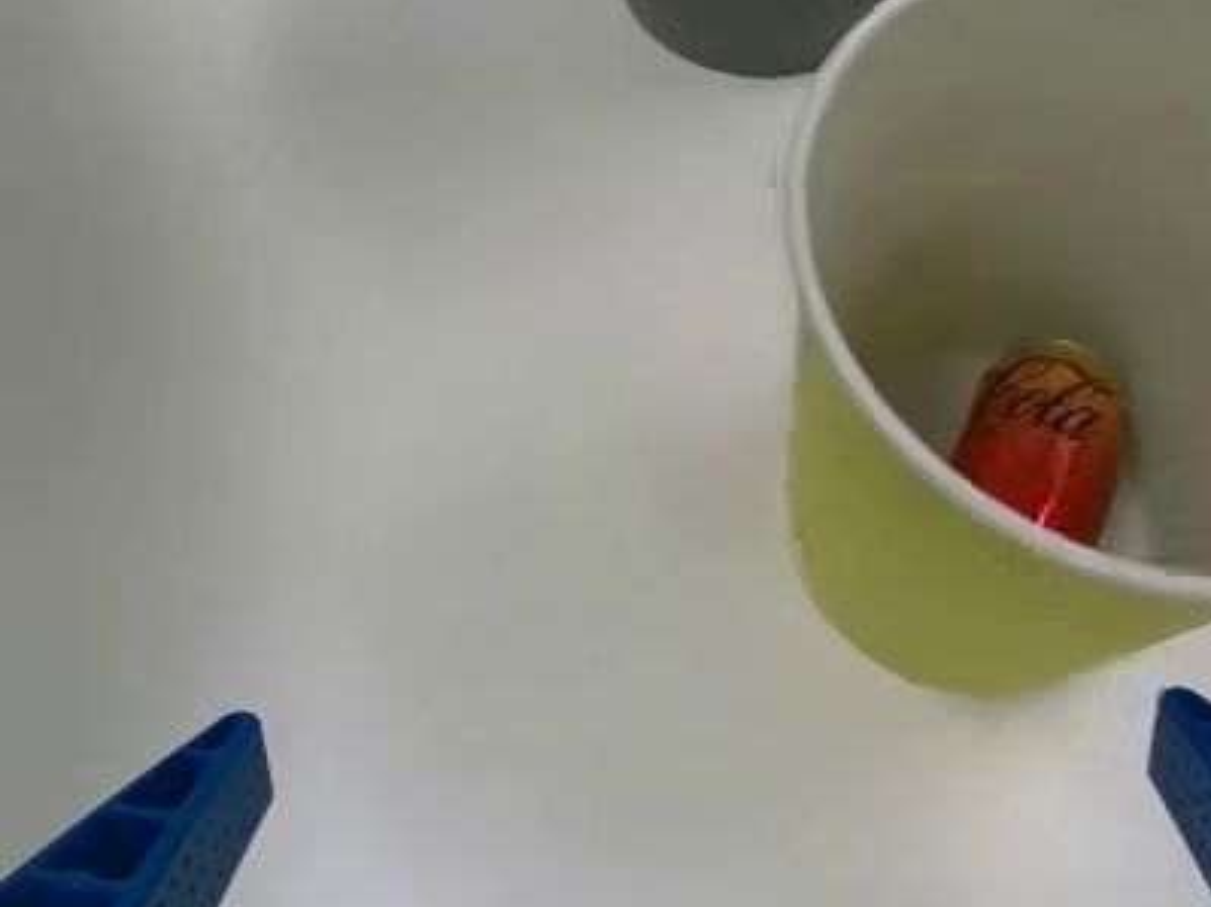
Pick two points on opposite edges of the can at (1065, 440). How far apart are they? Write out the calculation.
Actual span ≈ 6.1 cm
Endpoints: (976, 400), (1120, 466)
Span in pixels = √((1120 − 976)² + (466 − 400)²) = 158 px
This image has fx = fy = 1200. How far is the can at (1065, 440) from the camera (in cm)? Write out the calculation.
Depth = focal length × actual span / span in pixels = 1200 × 6.1 / 158 = 46.3 cm
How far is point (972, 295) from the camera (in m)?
0.504
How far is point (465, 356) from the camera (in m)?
0.547
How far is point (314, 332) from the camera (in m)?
0.547
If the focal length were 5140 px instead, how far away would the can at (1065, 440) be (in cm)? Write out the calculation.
Depth = focal length × actual span / span in pixels = 5140 × 6.1 / 158 = 198.4 cm
